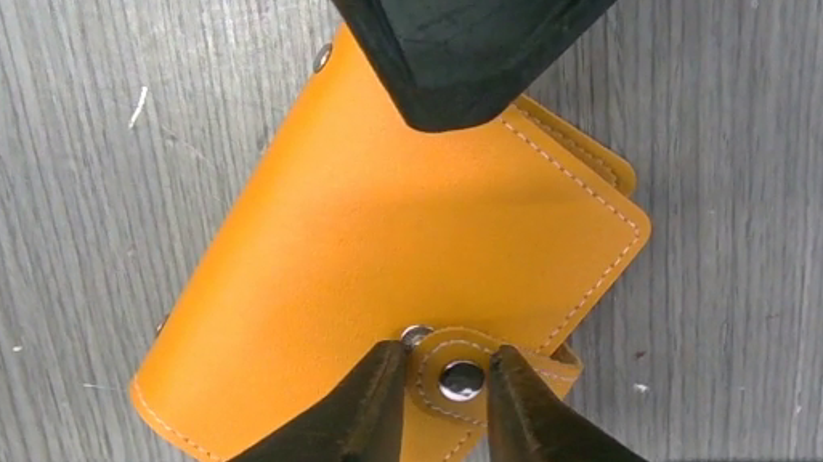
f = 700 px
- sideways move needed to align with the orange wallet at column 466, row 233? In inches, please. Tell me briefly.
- Looks like 0.2in to the right.
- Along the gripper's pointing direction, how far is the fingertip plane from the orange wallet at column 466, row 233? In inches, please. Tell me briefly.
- Looks like 0.6in.
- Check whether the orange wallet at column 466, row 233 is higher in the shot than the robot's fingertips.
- Yes.
